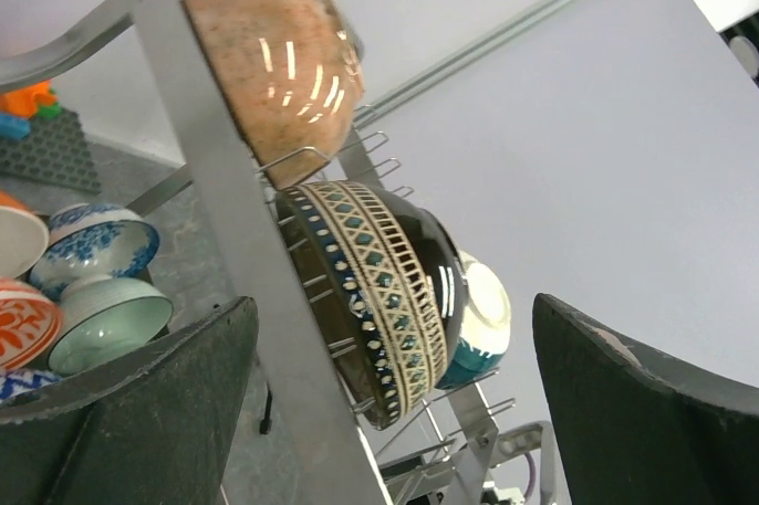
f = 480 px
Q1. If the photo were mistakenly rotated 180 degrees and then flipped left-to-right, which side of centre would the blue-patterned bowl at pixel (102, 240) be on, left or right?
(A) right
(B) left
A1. B

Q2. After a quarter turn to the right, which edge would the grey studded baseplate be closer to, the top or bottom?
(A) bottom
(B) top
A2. B

